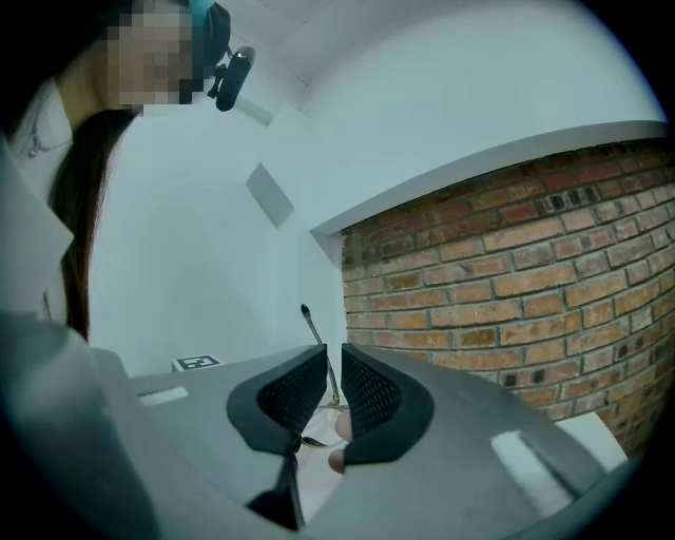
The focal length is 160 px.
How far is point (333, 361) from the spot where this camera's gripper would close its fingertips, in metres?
0.516

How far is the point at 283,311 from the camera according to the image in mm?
545

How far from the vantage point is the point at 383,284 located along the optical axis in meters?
0.525

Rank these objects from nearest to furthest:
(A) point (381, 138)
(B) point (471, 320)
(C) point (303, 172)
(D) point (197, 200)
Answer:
(B) point (471, 320)
(A) point (381, 138)
(D) point (197, 200)
(C) point (303, 172)

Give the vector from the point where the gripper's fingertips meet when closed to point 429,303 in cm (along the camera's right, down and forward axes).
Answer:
(26.9, 5.2, 30.7)

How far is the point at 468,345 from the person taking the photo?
0.320 metres

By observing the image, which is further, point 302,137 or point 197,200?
point 302,137

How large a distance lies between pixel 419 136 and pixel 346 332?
0.685 meters

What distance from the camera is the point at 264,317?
53.3 centimetres

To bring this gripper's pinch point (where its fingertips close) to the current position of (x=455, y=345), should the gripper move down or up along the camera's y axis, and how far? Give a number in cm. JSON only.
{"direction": "down", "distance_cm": 15.8}

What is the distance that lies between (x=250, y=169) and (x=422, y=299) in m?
0.823

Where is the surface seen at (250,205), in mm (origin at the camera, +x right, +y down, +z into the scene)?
(-366, -257, 589)

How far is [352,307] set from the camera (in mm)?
595

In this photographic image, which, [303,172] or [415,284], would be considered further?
[303,172]

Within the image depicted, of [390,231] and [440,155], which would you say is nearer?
[440,155]

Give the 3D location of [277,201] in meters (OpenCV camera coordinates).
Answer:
(-0.240, -0.259, 0.585)

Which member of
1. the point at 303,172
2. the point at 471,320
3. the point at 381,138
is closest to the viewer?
the point at 471,320

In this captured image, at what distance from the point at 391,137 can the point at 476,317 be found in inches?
21.61

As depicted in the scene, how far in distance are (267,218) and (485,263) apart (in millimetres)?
775

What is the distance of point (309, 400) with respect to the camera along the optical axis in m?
0.083

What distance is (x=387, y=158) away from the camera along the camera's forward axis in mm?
382

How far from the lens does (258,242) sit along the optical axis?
58.5 cm

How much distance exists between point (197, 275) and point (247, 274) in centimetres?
17.0

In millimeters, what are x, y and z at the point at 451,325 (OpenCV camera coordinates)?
(306, 158, 361)

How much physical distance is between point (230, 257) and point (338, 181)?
46.1 centimetres

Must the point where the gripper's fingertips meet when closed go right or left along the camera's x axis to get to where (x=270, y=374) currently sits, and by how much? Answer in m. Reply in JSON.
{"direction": "left", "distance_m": 0.024}

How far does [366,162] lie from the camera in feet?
1.410
